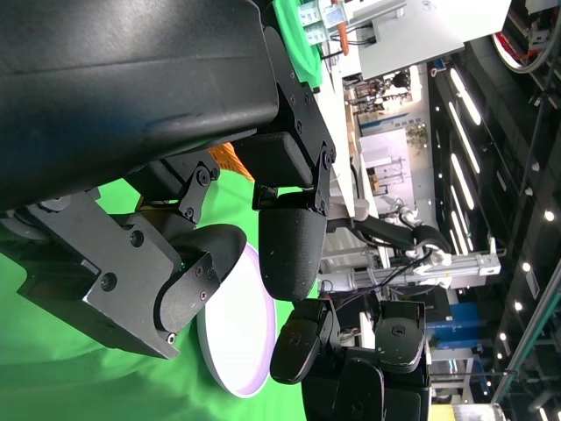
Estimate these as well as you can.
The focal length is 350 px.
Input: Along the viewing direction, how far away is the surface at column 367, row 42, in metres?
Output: 1.347 metres
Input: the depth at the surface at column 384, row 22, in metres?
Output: 1.361 metres
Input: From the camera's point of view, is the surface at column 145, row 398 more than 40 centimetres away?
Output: No
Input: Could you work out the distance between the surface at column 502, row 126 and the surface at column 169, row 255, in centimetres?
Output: 579.1 centimetres
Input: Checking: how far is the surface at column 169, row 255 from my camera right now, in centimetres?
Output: 9.1 centimetres
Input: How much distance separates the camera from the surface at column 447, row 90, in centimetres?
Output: 534.4 centimetres
